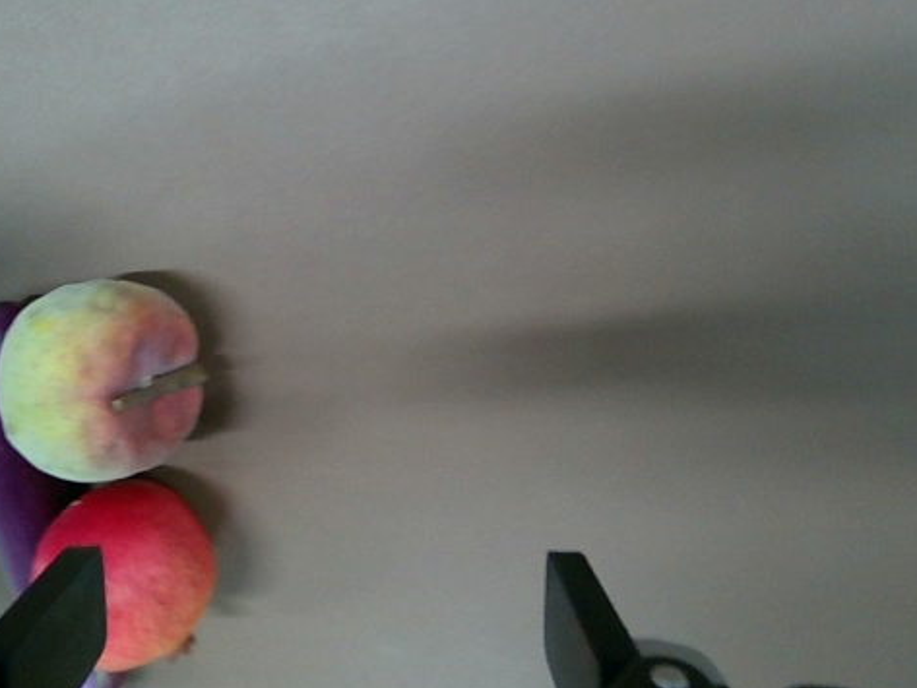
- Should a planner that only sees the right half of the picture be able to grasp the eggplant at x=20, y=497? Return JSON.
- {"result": "no"}
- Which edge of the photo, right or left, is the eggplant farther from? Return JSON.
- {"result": "right"}
